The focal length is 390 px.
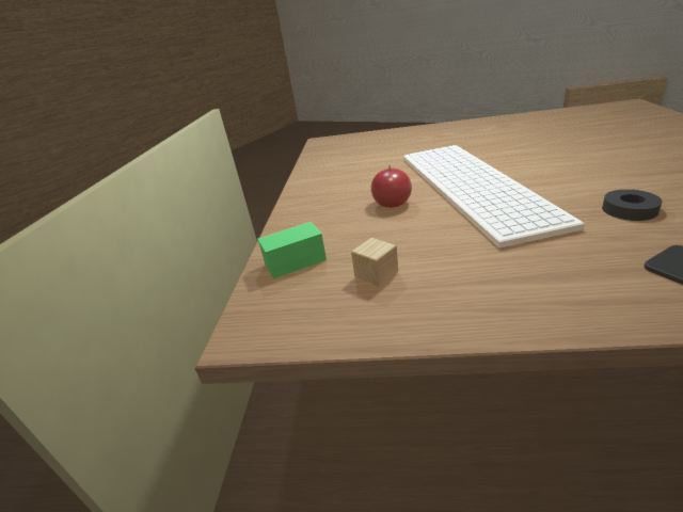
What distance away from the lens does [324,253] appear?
23.31 inches

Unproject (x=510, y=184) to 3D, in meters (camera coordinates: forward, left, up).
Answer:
(0.700, -0.302, 0.129)

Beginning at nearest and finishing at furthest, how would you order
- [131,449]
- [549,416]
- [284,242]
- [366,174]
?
1. [284,242]
2. [131,449]
3. [366,174]
4. [549,416]

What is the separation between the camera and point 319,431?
1.121m

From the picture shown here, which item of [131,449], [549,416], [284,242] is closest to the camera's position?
[284,242]

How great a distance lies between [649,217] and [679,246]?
89 mm

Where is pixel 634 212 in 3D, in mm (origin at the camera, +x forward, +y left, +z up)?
(569, -425, 63)

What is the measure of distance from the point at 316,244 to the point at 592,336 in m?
0.358

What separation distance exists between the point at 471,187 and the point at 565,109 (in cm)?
63.0

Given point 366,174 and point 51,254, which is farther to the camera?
point 366,174

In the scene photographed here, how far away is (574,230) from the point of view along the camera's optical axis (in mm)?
567

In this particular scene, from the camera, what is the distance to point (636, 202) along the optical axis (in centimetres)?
60.4

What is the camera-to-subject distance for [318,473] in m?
1.019

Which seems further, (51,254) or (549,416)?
(549,416)

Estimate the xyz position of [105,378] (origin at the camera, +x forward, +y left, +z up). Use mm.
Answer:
(653, 394, -204)

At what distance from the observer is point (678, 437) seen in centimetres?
97.1

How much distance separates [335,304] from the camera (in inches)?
19.85

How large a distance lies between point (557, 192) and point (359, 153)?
50.2cm

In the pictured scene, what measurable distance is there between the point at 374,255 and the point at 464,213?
0.226 m

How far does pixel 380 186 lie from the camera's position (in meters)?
0.685

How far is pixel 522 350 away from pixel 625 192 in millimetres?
387

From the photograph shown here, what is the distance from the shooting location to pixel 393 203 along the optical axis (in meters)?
0.693

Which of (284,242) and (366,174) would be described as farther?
(366,174)
